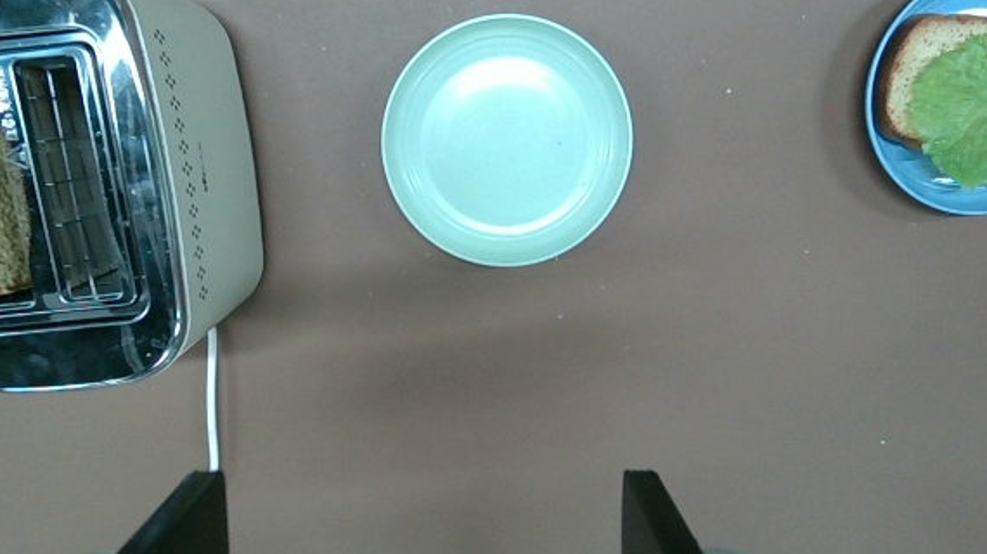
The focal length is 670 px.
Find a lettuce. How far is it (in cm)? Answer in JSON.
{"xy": [967, 92], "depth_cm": 50.8}
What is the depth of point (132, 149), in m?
0.374
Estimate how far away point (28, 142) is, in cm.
37.3
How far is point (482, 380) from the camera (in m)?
0.596
